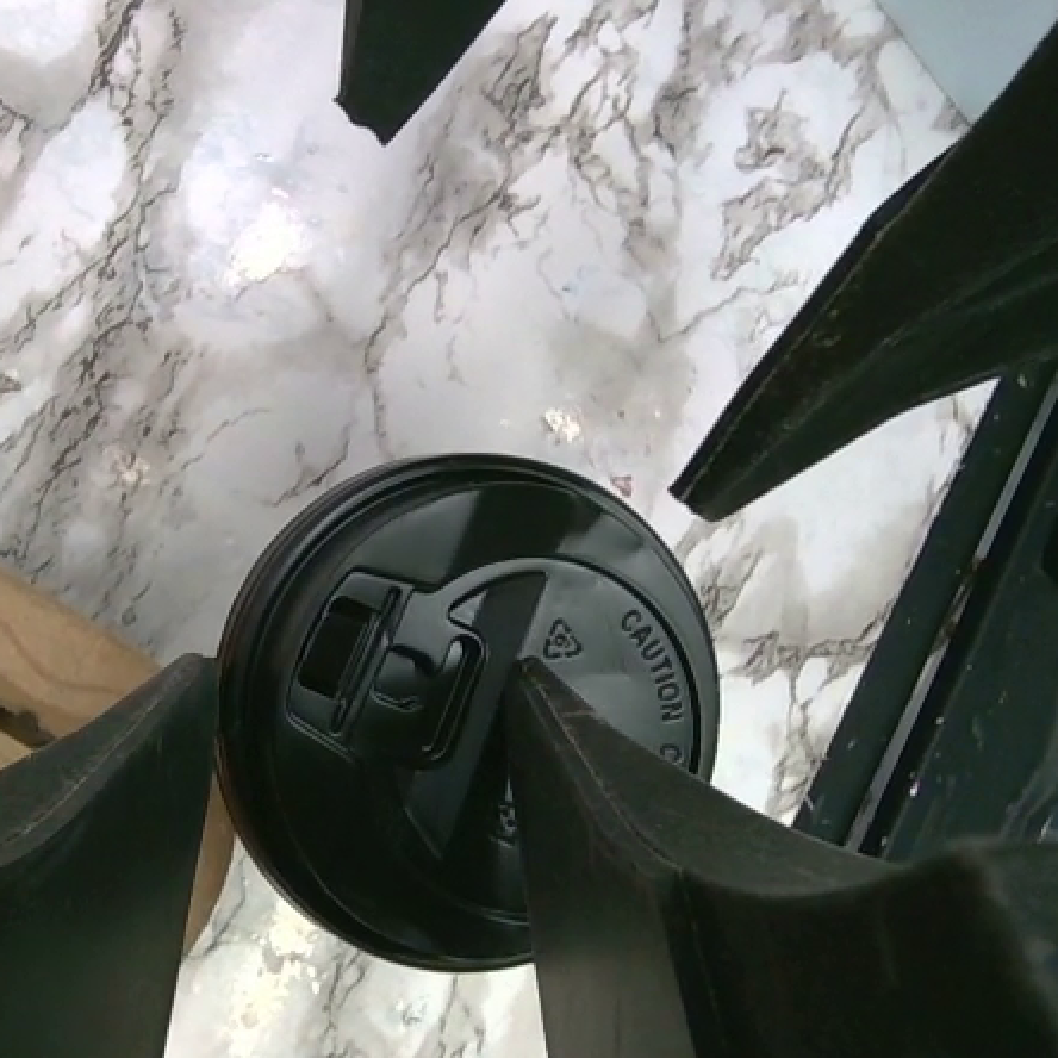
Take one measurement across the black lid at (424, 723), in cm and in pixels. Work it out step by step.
Actual span ≈ 8.4 cm
Opposite edges: (273, 880), (630, 513)
Span in pixels = √((630 - 273)² + (880 - 513)²) = 512 px
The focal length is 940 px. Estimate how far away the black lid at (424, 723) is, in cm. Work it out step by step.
Depth = focal length · actual span / span in pixels = 940 · 8.4 / 512 = 15.4 cm
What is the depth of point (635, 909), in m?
0.069
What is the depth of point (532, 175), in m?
0.296
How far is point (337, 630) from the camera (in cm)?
14.7
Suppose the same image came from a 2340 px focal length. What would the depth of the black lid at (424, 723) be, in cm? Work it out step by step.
Depth = focal length · actual span / span in pixels = 2340 · 8.4 / 512 = 38.4 cm
